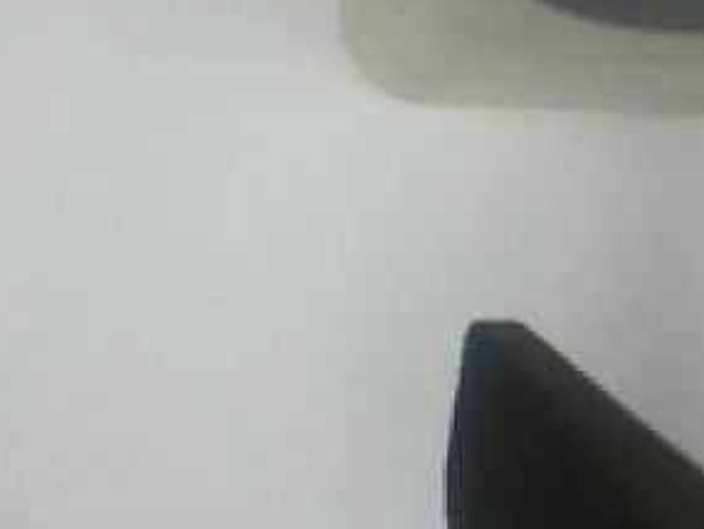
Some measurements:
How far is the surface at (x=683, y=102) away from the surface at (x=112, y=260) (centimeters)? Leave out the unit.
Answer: 19.7
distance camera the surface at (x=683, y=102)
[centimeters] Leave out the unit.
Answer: 42.2
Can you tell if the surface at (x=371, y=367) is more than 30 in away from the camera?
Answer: no
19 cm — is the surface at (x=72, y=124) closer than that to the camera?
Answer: no
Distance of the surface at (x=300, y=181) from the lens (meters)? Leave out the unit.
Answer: 0.439
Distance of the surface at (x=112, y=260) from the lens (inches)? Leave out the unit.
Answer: 16.7
